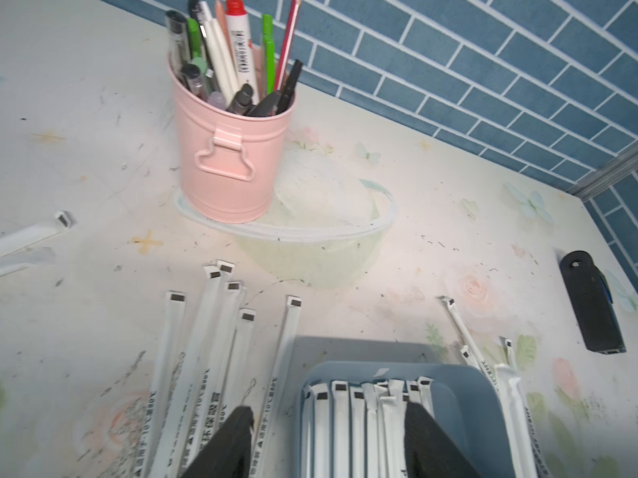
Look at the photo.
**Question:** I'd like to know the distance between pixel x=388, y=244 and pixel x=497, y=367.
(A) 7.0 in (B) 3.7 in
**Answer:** A

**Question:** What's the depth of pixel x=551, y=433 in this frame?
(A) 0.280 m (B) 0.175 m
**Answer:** A

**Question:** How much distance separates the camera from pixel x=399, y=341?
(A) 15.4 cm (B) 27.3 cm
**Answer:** B

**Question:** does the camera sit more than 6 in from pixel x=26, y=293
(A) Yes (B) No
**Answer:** A

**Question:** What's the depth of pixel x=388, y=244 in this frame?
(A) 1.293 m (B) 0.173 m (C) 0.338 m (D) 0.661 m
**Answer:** C

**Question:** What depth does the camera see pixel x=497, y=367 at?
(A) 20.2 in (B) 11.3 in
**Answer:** B

